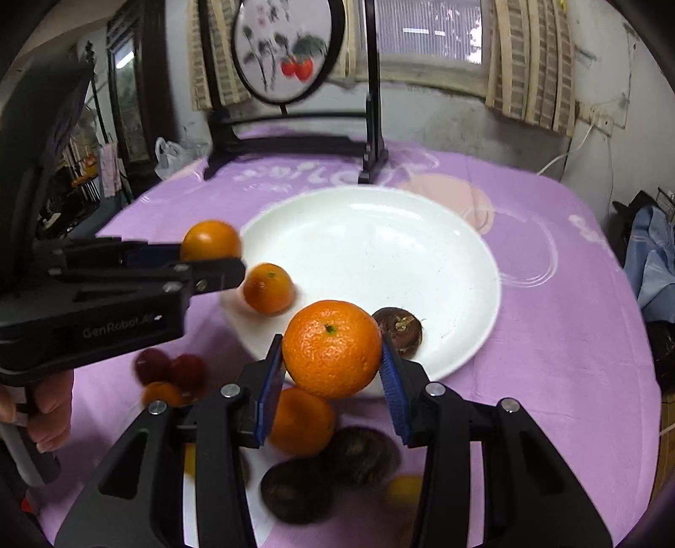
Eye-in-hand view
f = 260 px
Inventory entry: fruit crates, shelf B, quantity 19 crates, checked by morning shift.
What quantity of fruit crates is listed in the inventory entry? 19 crates
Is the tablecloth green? No, the tablecloth is purple.
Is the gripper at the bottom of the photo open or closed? It is closed around a round object, with its two jaws held apart by it.
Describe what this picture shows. A black gripper holds an orange fruit over a purple-covered table with a white plate and other fruit, while a second hand-held gripper reaches in from the left.
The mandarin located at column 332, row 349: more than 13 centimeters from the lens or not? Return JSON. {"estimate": false}
